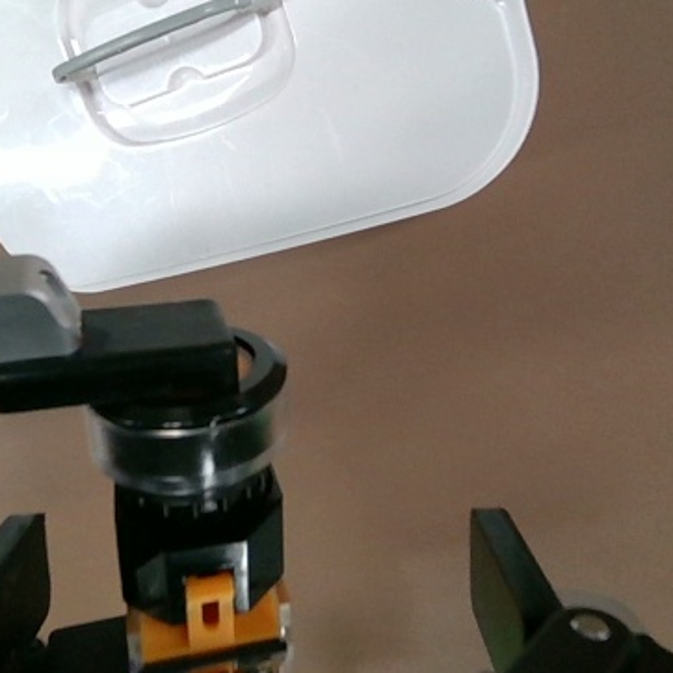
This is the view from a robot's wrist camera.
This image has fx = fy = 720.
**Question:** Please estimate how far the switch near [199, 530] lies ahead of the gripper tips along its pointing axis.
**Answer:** 8.0 cm

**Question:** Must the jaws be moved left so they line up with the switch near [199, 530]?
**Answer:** Yep

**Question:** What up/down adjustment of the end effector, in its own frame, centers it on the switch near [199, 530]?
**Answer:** Down 4.2 cm

